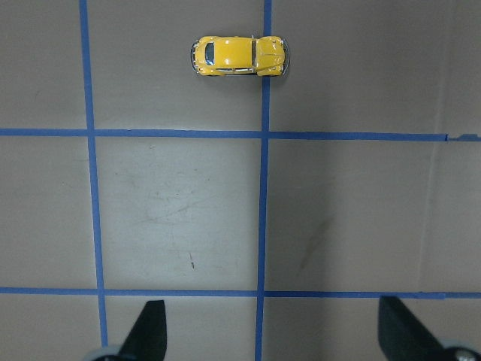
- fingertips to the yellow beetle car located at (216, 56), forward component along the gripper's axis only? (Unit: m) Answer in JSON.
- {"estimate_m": 0.288}
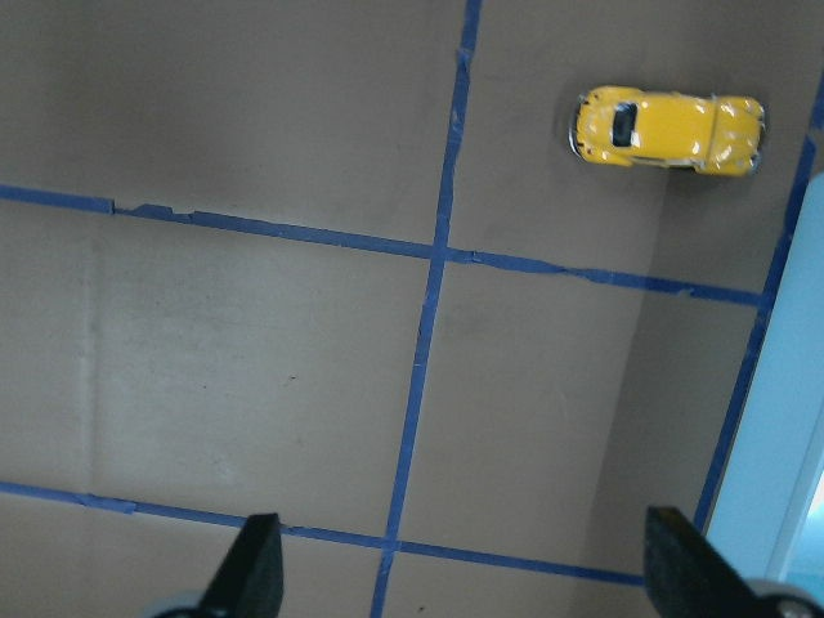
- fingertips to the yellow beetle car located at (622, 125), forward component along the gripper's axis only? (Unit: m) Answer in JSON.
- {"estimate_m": 0.233}
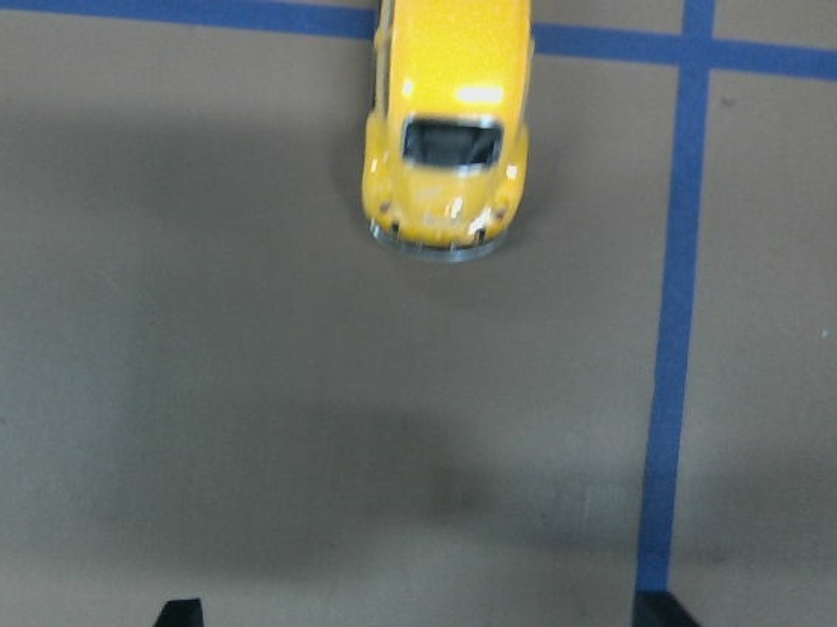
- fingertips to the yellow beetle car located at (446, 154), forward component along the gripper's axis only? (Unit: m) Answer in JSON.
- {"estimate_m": 0.029}
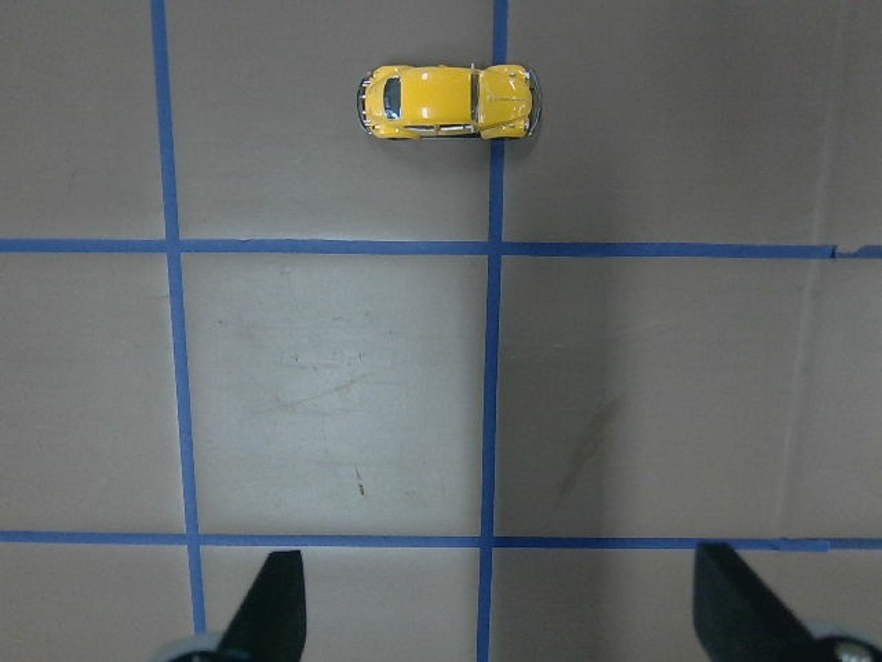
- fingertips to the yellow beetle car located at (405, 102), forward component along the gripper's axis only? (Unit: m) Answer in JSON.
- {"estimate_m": 0.282}
